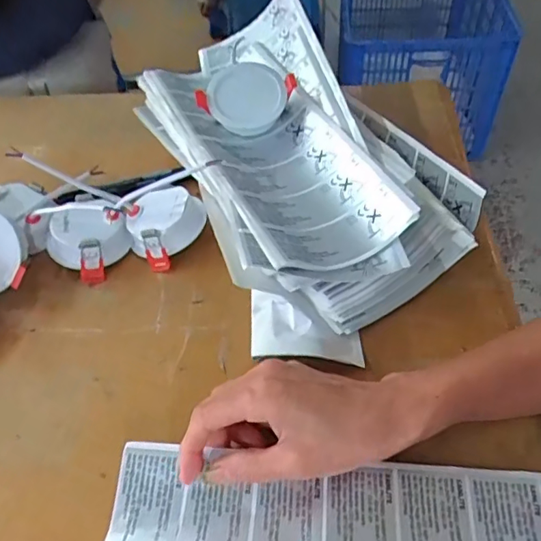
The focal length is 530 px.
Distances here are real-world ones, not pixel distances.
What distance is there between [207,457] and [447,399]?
0.150 m

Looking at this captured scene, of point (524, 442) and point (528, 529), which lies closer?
point (528, 529)

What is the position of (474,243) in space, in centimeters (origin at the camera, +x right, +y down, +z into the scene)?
(15.7, -2.1, 40.5)

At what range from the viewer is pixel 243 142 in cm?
48.3

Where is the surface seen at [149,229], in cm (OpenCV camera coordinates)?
(-10.1, -3.4, 44.0)

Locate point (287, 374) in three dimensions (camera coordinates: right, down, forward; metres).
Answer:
(0.010, 0.061, 0.307)

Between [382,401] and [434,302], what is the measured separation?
129 mm

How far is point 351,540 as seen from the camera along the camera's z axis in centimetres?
29.8

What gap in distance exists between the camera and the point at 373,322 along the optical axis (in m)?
0.399

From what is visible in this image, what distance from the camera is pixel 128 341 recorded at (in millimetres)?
407

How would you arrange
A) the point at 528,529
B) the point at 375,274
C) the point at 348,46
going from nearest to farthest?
the point at 528,529 → the point at 375,274 → the point at 348,46

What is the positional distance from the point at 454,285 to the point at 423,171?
11.0 centimetres

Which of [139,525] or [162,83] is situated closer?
[139,525]

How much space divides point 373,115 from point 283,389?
31.5 centimetres

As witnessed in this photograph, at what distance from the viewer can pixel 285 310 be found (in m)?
0.391

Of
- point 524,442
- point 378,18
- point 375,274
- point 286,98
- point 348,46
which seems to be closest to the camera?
point 524,442

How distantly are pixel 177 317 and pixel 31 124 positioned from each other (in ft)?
1.123

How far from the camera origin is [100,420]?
0.366m

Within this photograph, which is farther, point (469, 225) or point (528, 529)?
point (469, 225)

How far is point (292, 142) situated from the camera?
48.1 centimetres

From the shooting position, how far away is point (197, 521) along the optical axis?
0.311 metres

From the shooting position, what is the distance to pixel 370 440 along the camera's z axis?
297 mm

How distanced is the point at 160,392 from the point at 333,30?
1.471 meters
